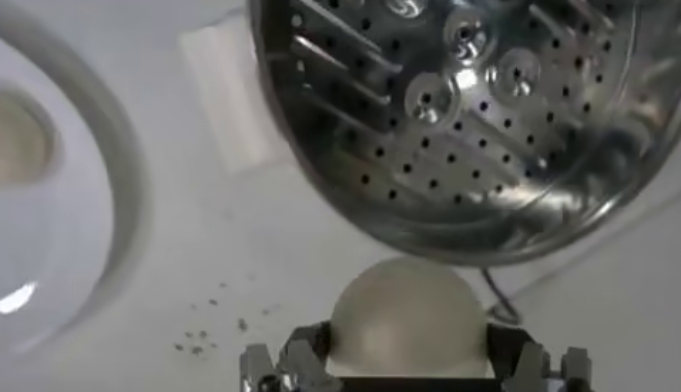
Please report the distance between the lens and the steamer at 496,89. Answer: 33.7 centimeters.
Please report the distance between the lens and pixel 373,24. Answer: 32.0 centimeters.
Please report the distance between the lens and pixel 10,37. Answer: 42.3 centimeters.
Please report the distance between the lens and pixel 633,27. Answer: 32.9 centimeters.
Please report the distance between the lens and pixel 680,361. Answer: 63.0 centimeters.
